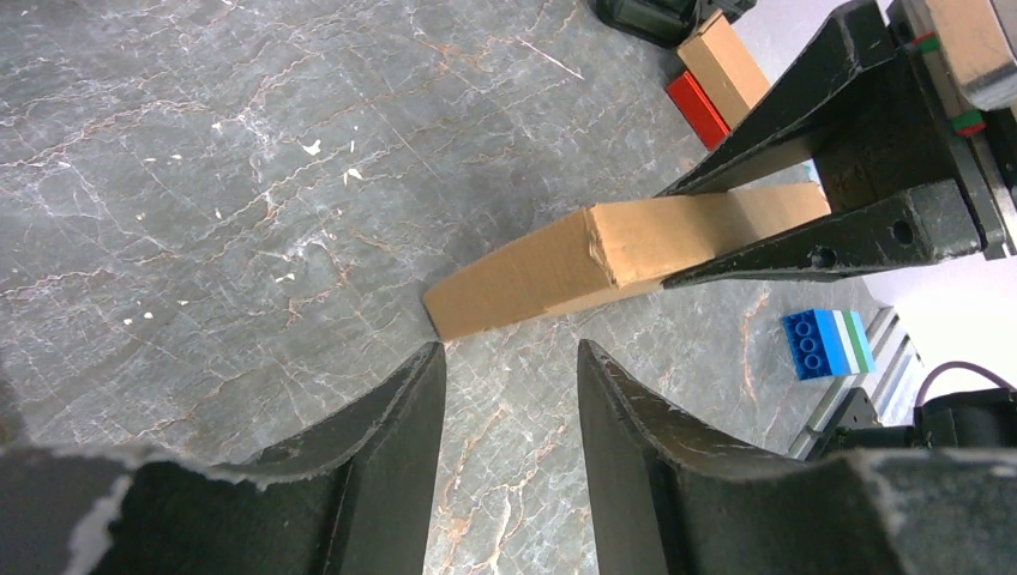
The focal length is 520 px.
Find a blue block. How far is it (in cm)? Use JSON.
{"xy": [810, 326], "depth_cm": 49.0}
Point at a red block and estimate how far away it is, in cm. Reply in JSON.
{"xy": [686, 92], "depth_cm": 50.4}
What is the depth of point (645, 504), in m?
0.071
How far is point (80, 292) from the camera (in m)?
0.205
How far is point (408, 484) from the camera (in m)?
0.094
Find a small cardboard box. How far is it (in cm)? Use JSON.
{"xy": [602, 256], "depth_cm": 18.2}
